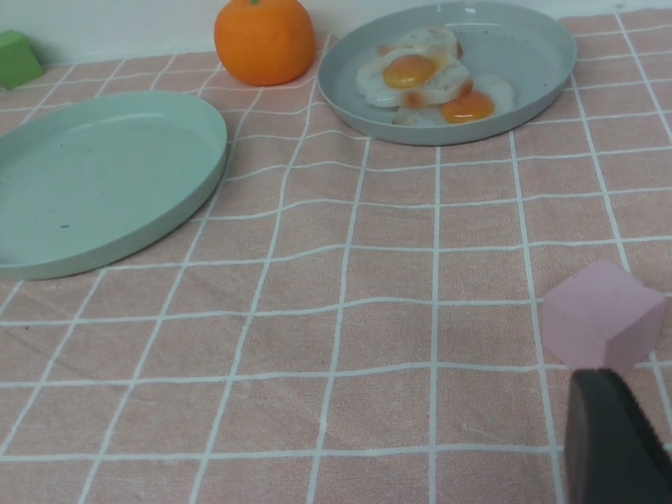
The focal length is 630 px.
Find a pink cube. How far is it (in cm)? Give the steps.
Location: (604, 312)
Edge pixels: (551, 290), (650, 352)
Span in pixels = sqrt((650 - 551)^2 + (352 - 290)^2) = 117 px
Real span ≈ 5.1 cm
Distance from the camera = focal length * real span / span in pixels = 630 * 5.1 / 117 = 27.5 cm
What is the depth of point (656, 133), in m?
0.394
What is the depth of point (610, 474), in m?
0.080
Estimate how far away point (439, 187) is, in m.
0.383
